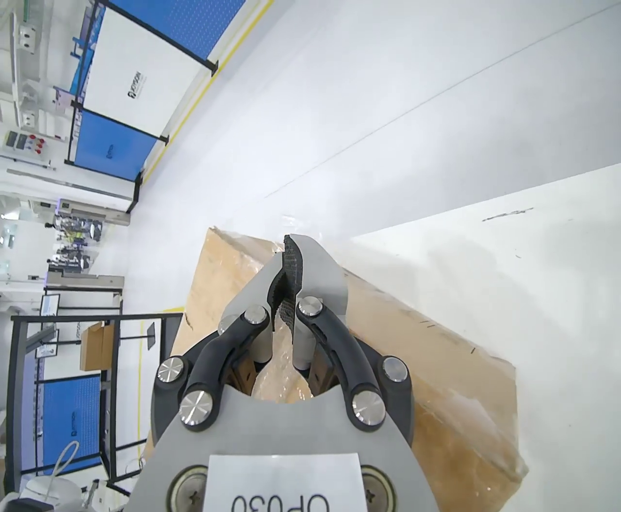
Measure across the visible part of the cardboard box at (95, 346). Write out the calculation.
True span ≈ 14.9 cm
Opposite edges: (80, 346), (112, 347)
Span in the image = sqrt((112 - 80)^2 + (347 - 346)^2) = 32 px
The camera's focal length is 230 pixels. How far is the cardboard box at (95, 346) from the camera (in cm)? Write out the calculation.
Distance from the camera = focal length * true span / span in the image = 230 * 14.9 / 32 = 107.1 cm
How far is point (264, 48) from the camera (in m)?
1.757
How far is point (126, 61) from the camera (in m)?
2.118
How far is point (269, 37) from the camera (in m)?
1.704
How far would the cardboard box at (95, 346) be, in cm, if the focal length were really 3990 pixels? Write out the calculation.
Distance from the camera = focal length * true span / span in the image = 3990 * 14.9 / 32 = 1857.8 cm
